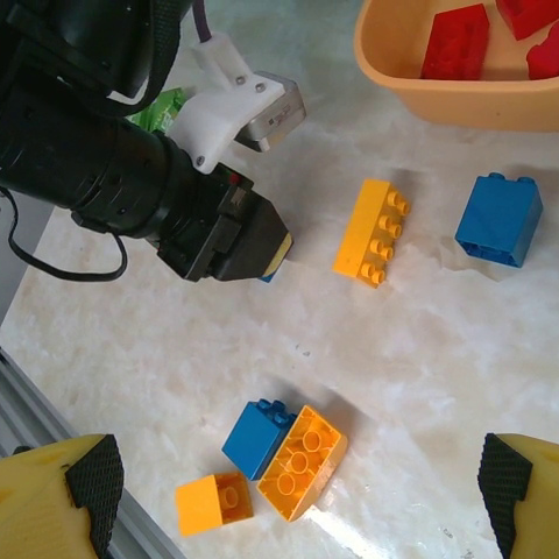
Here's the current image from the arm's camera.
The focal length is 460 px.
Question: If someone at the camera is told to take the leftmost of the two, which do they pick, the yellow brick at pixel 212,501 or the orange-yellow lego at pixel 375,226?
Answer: The yellow brick

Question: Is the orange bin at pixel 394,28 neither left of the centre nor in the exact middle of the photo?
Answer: Yes

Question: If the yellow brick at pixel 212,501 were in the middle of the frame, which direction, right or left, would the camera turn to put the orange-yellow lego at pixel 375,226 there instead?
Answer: Right

